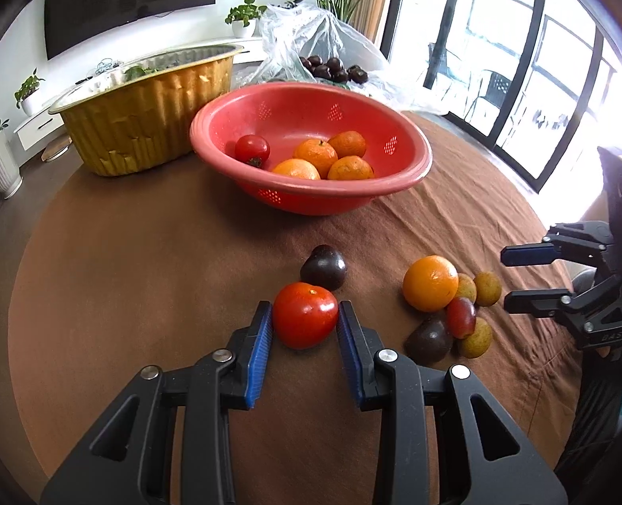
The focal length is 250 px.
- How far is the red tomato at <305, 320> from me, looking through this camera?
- Around 10.5 centimeters.
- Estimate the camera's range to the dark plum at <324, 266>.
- Around 14.0 centimeters.
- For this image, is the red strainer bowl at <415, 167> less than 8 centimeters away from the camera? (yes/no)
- No.
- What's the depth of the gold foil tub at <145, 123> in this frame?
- Around 15.7 centimeters.
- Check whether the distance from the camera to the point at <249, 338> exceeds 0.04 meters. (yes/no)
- Yes.
